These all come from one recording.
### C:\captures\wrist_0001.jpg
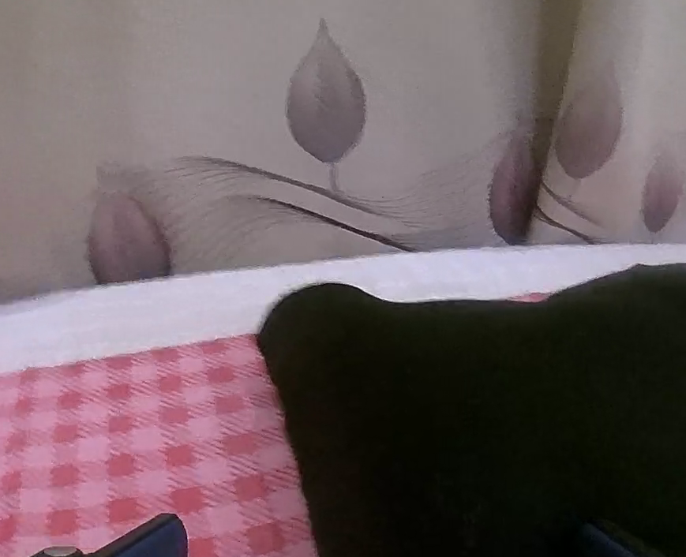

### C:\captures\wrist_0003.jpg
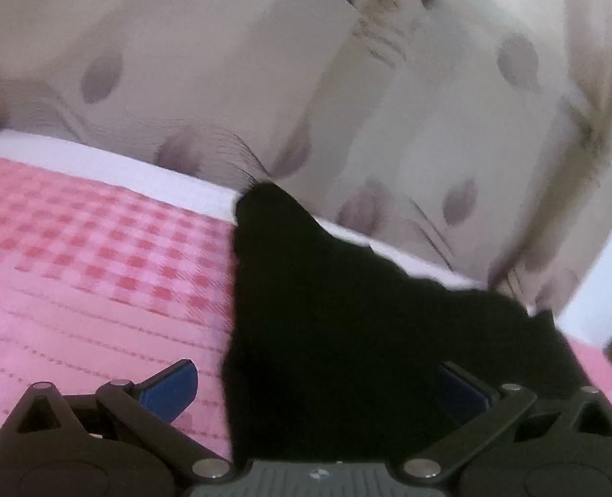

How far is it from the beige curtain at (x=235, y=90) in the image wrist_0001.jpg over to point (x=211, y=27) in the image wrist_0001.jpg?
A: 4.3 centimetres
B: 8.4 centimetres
A: 4.3 centimetres
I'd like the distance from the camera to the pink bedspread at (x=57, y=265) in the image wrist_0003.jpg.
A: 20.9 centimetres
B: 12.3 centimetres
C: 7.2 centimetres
A: 20.9 centimetres
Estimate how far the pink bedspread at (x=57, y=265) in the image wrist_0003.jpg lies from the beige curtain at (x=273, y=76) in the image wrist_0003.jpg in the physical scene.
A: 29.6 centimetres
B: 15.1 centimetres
A: 29.6 centimetres
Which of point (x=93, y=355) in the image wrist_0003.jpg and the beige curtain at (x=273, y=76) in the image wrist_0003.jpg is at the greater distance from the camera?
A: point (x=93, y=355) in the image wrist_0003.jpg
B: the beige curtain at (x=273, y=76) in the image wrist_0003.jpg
B: the beige curtain at (x=273, y=76) in the image wrist_0003.jpg
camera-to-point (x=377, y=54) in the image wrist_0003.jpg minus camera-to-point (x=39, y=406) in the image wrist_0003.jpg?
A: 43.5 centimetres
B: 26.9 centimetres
B: 26.9 centimetres
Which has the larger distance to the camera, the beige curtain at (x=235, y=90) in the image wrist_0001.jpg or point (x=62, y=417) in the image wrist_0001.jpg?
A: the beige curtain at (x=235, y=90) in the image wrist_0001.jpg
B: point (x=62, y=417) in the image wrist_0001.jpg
A: the beige curtain at (x=235, y=90) in the image wrist_0001.jpg
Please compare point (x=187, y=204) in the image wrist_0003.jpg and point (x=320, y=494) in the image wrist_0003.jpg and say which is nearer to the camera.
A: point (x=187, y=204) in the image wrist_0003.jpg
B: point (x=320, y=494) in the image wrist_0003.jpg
B: point (x=320, y=494) in the image wrist_0003.jpg
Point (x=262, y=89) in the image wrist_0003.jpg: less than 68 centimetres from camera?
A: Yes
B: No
A: Yes
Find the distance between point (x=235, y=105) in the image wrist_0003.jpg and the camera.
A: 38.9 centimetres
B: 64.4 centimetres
A: 38.9 centimetres
